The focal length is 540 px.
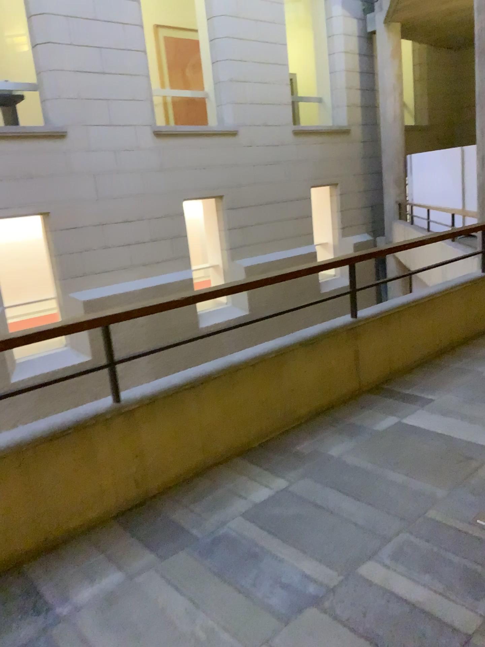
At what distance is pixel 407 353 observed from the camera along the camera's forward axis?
4090 mm

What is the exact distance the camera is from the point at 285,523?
7.59 feet

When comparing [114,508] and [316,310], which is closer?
[114,508]

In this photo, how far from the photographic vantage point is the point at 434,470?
259cm

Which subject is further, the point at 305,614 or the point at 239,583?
the point at 239,583

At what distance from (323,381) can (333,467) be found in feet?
2.79

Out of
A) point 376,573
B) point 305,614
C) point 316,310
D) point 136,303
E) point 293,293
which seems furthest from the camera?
point 316,310

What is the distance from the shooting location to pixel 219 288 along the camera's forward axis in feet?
9.63

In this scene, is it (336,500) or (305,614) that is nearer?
(305,614)

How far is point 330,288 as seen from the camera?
3.71 meters

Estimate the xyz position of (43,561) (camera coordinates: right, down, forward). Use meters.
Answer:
(-0.82, 1.01, 2.23)

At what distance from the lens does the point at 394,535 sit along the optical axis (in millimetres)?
2156

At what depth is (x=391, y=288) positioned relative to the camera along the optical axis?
4.51 metres

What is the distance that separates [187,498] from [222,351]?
0.90 metres

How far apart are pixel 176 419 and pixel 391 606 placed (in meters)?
1.35

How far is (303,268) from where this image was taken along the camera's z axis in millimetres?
3367

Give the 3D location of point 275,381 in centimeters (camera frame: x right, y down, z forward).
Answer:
(20, 39, 321)

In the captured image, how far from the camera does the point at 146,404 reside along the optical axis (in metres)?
2.64

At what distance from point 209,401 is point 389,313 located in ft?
5.62

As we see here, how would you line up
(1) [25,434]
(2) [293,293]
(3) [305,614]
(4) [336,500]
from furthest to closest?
1. (2) [293,293]
2. (4) [336,500]
3. (1) [25,434]
4. (3) [305,614]

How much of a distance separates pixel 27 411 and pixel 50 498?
39 centimetres

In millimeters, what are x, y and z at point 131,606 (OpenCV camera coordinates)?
(-393, 1037, 1925)

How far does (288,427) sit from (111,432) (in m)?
1.19
